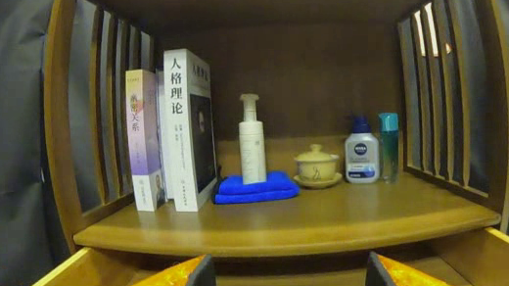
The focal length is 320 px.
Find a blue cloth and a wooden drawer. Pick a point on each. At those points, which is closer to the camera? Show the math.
Blue cloth: at (235, 192), depth ≈ 49.0 cm
Wooden drawer: at (479, 261), depth ≈ 32.5 cm
Comparison: 32.5 < 49.0
Closer: wooden drawer
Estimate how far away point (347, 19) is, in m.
0.61
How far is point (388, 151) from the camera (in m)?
0.56
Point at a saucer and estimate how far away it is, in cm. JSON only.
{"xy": [304, 182], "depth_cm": 55.3}
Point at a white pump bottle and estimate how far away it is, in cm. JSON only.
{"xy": [248, 128], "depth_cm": 55.1}
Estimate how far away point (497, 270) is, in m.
0.29
